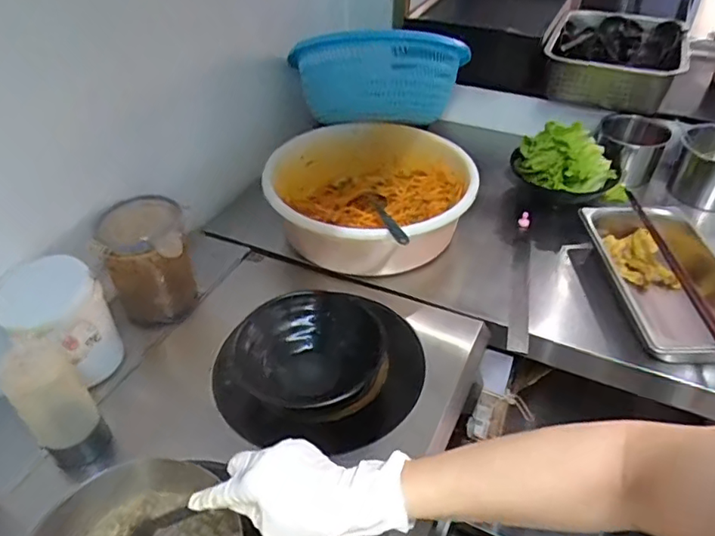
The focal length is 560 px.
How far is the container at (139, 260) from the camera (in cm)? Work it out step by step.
Opposite edges: (131, 197), (157, 325)
Real span ≈ 19.2 cm
Apparent span = √((157 - 131)² + (325 - 197)²) = 131 px
Depth = focal length · real span / apparent span = 560 · 19.2 / 131 = 82.1 cm
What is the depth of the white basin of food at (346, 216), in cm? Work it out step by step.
Opposite edges: (262, 190), (478, 190)
Real span ≈ 37.1 cm
Apparent span = 478 - 262 = 216 px
Depth = focal length · real span / apparent span = 560 · 37.1 / 216 = 96.2 cm
